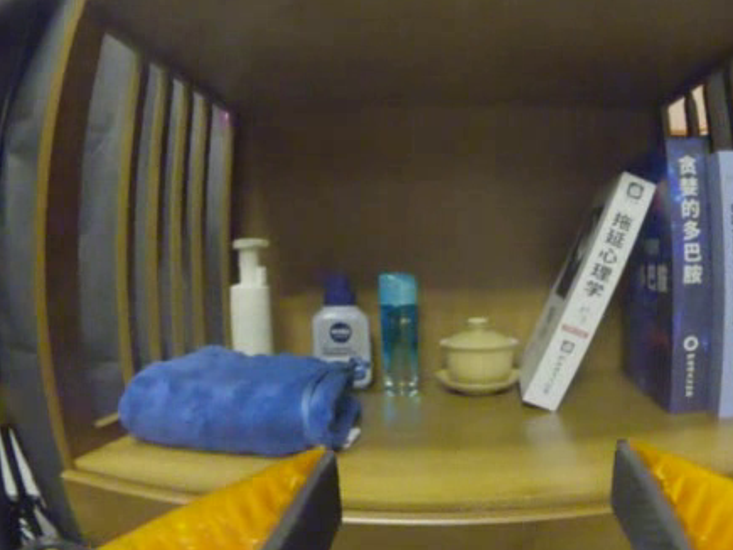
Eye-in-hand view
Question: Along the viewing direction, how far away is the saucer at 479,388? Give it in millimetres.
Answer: 527 millimetres.

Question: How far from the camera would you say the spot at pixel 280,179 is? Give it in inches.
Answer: 26 inches.

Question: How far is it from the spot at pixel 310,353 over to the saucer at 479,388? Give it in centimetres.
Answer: 23 centimetres.

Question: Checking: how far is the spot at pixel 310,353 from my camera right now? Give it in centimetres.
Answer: 66 centimetres.

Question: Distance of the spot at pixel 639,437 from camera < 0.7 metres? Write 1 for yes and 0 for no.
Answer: 1

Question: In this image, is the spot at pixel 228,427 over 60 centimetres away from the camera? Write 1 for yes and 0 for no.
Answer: 0

